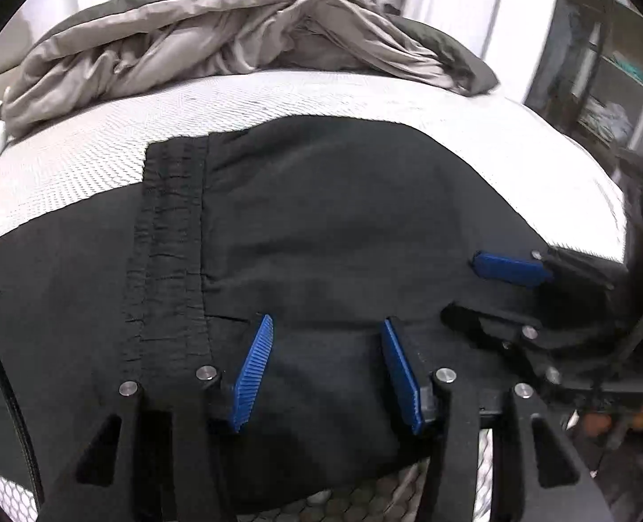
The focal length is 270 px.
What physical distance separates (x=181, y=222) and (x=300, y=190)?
3.39 inches

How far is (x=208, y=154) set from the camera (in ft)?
0.656

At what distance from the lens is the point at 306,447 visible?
0.095 m

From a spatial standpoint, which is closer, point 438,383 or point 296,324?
point 438,383

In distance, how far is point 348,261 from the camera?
0.164 meters

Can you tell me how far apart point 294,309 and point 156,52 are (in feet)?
2.051

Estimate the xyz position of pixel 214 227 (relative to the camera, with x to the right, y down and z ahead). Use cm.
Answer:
(-7.0, -2.1, 16.9)

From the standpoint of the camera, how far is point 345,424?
0.334 feet

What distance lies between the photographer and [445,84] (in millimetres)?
681

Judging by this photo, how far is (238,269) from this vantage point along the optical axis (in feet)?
0.502

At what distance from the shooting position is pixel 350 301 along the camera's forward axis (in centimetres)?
14.6

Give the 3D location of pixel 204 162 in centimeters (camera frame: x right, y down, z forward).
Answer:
(-9.4, -7.9, 19.6)

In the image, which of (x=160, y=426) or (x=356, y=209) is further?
(x=356, y=209)

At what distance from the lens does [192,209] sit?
0.568 ft

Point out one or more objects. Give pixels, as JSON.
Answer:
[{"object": "bed", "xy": [89, 159]}, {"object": "rumpled grey blanket", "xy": [227, 30]}]

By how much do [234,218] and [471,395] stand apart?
0.165 meters

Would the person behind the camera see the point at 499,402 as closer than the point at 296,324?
Yes

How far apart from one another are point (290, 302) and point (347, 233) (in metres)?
0.060
